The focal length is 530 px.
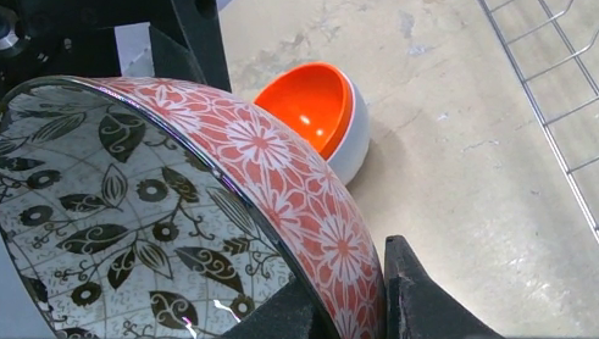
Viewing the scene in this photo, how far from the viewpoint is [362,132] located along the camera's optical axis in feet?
1.32

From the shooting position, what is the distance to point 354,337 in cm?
10.1

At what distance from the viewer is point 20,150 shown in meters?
0.15

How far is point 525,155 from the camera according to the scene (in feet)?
1.17

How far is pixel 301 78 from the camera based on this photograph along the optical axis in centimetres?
44.5

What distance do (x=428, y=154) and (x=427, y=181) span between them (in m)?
0.02

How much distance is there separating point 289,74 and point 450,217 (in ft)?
0.59

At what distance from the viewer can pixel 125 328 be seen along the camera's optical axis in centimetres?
17.3

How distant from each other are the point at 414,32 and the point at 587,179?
229 mm

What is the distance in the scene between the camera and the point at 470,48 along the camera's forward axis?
437mm

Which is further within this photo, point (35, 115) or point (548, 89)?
point (548, 89)

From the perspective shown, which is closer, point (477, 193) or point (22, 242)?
point (22, 242)

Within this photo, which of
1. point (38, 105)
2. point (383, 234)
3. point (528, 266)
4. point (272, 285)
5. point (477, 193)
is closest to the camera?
point (38, 105)

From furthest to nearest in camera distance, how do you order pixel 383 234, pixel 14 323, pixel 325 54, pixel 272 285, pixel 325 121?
1. pixel 14 323
2. pixel 325 54
3. pixel 325 121
4. pixel 383 234
5. pixel 272 285

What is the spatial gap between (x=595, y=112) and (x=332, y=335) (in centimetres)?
32.2

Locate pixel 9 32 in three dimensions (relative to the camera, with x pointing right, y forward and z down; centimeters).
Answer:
(-9.0, 18.0, -4.3)

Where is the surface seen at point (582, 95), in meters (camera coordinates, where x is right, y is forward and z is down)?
(0.199, 0.352, -0.052)

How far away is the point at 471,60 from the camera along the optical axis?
43.0cm

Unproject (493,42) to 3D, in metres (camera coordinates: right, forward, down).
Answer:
(0.161, 0.426, -0.106)

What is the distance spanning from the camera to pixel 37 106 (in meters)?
0.14

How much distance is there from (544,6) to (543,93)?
83 mm

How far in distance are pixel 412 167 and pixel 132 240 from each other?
0.938 feet
